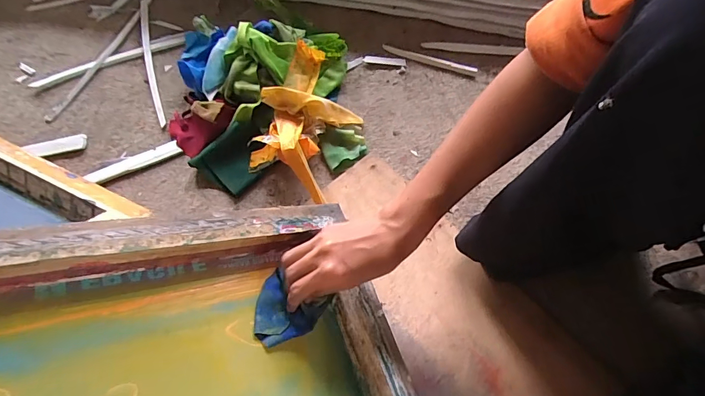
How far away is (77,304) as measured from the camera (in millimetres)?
311

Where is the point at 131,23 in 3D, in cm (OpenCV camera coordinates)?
(-34.6, -27.3, 62.5)

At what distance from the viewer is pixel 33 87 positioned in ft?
1.91

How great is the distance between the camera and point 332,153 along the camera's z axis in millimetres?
528

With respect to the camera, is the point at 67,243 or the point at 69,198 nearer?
the point at 67,243

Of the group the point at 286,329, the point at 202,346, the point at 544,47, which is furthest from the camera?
the point at 286,329

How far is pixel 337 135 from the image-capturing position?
1.761ft

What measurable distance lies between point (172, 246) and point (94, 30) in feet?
1.60

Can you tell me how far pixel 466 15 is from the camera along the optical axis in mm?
601

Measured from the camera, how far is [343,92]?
582mm

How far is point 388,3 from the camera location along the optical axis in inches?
24.15

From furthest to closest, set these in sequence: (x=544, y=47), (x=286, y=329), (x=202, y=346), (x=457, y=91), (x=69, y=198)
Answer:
(x=457, y=91) → (x=69, y=198) → (x=286, y=329) → (x=202, y=346) → (x=544, y=47)

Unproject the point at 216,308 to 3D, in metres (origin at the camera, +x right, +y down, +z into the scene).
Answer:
(-0.123, 0.100, 0.361)

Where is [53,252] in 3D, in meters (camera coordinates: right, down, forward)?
(-0.216, 0.040, 0.289)

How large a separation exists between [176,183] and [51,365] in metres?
0.27

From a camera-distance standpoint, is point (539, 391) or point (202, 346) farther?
point (539, 391)

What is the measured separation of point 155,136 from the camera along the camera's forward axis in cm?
55.5

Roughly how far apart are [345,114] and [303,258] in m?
0.26

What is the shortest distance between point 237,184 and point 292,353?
23.3cm

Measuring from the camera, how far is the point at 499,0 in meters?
0.58

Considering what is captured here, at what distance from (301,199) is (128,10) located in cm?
44.3

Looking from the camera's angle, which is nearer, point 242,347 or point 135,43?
point 242,347

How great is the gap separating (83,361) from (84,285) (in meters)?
0.06
